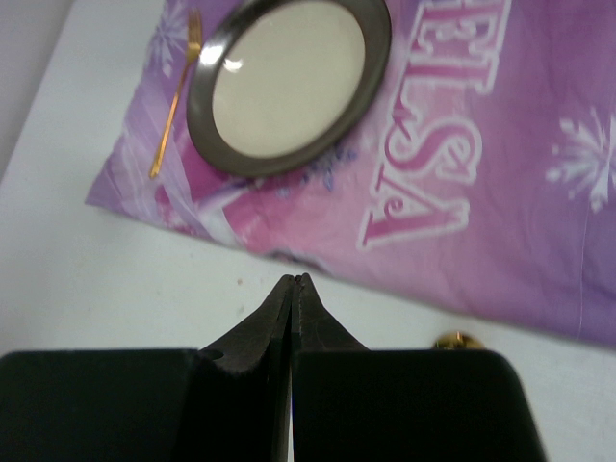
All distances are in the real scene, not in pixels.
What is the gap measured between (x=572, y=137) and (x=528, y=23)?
10.1 cm

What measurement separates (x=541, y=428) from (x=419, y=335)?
0.296 ft

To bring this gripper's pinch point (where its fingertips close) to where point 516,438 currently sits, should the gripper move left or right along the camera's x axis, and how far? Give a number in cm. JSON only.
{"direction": "right", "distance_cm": 2.1}

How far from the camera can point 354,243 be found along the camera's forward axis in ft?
0.98

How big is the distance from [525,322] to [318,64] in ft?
0.93

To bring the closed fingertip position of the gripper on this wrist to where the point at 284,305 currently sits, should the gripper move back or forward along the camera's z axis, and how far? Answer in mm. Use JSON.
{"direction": "back", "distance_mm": 42}

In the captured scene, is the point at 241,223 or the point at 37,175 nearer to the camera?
the point at 241,223

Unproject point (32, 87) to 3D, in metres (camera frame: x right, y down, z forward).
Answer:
(-0.477, -0.252, 0.646)

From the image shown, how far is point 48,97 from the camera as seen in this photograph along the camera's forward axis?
0.61 m

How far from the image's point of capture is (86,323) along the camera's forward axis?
0.44 meters

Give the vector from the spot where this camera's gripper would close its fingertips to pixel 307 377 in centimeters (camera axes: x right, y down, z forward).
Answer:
(0.5, -0.7, -11.7)

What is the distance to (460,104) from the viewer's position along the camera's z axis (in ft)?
0.97

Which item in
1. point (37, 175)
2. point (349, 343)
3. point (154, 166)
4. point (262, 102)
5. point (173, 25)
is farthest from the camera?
point (37, 175)

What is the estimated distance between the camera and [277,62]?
1.269 ft

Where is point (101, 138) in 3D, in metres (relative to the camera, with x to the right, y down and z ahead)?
(-0.284, -0.131, 0.515)

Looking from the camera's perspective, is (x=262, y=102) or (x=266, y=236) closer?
(x=266, y=236)

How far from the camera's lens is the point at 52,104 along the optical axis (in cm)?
59.6

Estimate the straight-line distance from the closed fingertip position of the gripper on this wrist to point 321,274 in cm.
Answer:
17.6

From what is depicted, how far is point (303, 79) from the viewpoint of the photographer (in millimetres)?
367

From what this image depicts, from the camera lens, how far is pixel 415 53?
32.2cm

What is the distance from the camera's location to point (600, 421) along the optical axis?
0.726 ft

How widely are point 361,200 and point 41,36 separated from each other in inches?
26.73

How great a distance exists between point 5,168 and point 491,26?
0.72 m

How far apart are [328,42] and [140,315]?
0.34 m

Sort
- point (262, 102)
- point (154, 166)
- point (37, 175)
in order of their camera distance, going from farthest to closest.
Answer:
1. point (37, 175)
2. point (154, 166)
3. point (262, 102)

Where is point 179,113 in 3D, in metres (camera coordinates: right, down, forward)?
(-0.151, -0.140, 0.440)

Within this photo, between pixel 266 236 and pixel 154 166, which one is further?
pixel 154 166
